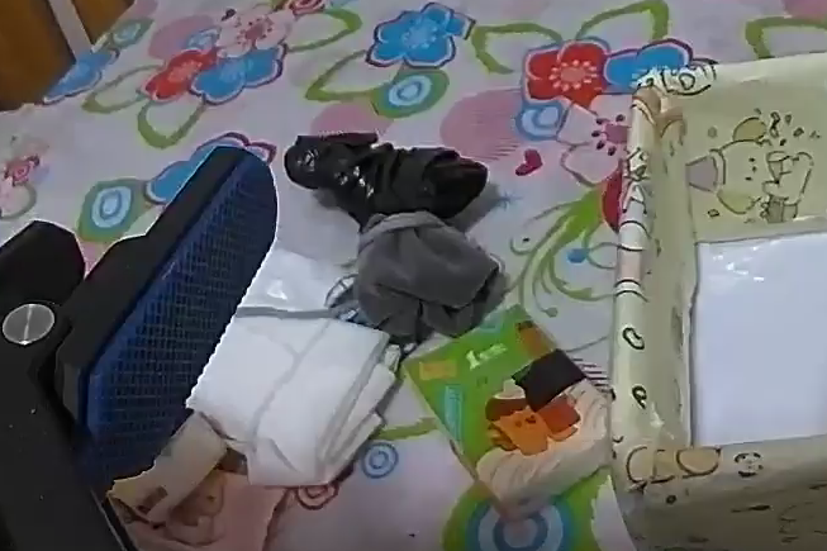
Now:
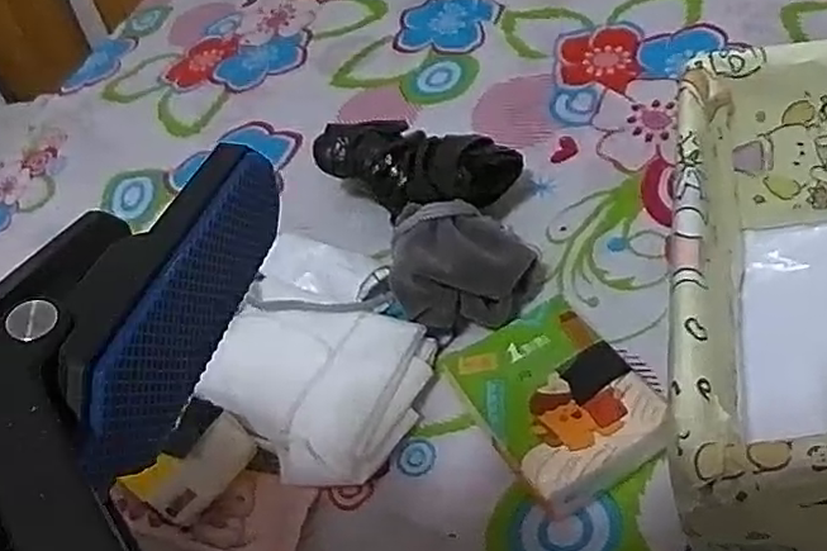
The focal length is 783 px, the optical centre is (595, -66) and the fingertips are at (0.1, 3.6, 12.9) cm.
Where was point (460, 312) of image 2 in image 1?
[422, 320]
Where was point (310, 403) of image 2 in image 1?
[277, 406]
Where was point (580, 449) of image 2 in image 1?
[533, 453]
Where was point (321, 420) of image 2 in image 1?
[287, 423]
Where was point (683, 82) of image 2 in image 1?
[634, 99]
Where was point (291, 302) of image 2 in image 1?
[260, 309]
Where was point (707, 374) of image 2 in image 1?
[644, 382]
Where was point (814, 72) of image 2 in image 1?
[763, 90]
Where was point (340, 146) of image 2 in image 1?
[309, 158]
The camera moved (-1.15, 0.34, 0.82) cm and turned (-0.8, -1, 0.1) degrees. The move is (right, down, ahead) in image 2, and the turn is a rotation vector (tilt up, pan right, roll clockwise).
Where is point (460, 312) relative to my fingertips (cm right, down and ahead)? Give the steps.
In image 1: (422, 320)
Lens distortion: too large to triangulate
Depth ≈ 27.8 cm
Right of the camera ≈ -5.3 cm
Down from the camera ≈ 14.8 cm
From the fingertips = (right, down, depth) - fingertips = (-5.3, 14.8, 27.8) - (0.1, 3.6, 12.9) = (-5.4, 11.2, 14.9) cm
If I closed now, would that point be between the fingertips? no
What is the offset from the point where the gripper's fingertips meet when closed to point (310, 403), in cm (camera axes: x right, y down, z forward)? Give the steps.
In image 1: (277, 406)
Lens distortion: too large to triangulate
Depth ≈ 23.1 cm
Right of the camera ≈ -10.2 cm
Down from the camera ≈ 16.9 cm
From the fingertips = (right, down, depth) - fingertips = (-10.2, 16.9, 23.1) - (0.1, 3.6, 12.9) = (-10.3, 13.3, 10.2) cm
If I closed now, would that point be between the fingertips? no
